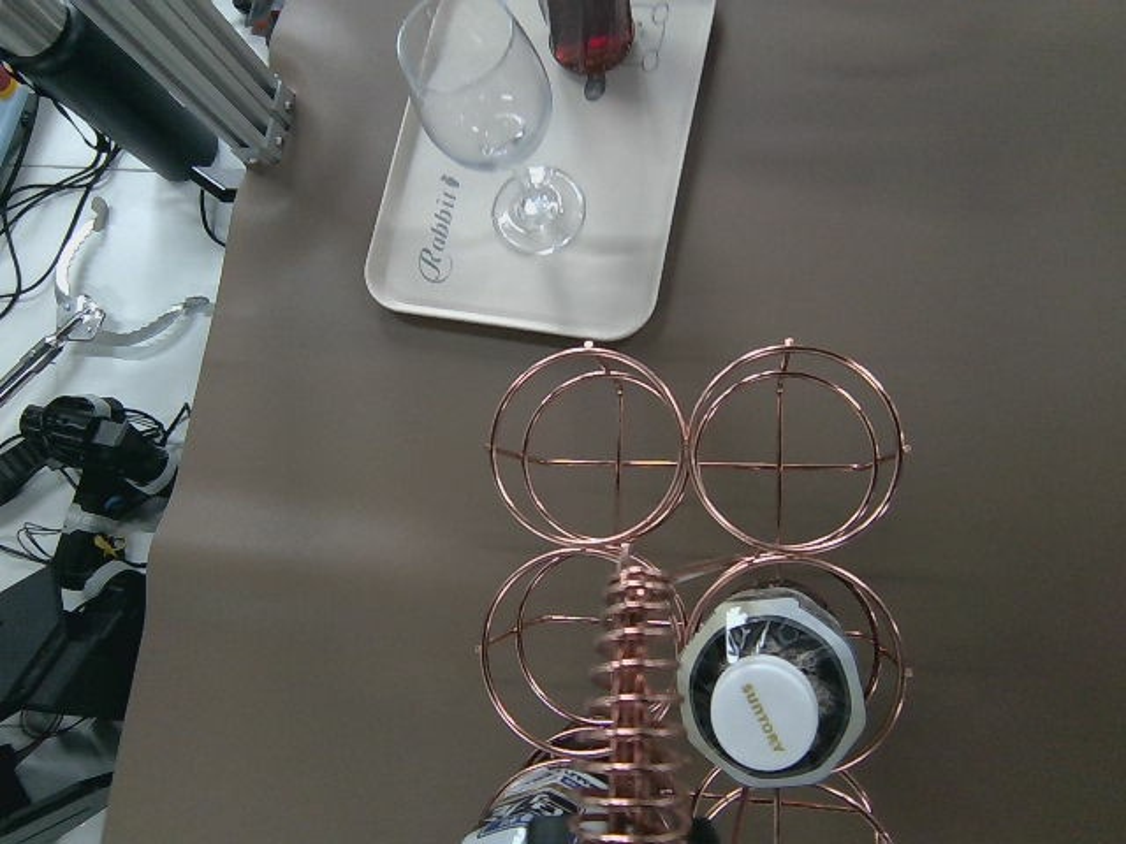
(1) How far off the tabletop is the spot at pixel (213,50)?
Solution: 8.8 cm
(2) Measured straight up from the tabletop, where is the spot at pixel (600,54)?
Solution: 1.8 cm
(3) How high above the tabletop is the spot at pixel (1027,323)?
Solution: 0.0 cm
